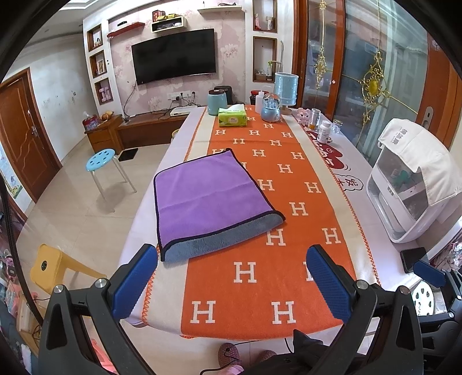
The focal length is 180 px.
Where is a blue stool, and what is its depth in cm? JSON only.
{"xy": [100, 159], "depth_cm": 121.1}
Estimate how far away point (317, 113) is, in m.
0.737
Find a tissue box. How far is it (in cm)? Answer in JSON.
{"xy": [233, 116], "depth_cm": 77.1}
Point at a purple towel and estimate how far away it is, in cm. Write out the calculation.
Location: (210, 206)
Edge pixels: (157, 219), (259, 188)
Size in pixels = √((259 - 157)² + (219 - 188)²) = 107 px
Actual size ≈ 29.1 cm
Distance from the camera = focal length · actual size / size in pixels = 180 · 29.1 / 107 = 49.0 cm
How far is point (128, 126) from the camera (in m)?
1.996
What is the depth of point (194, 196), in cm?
48.1
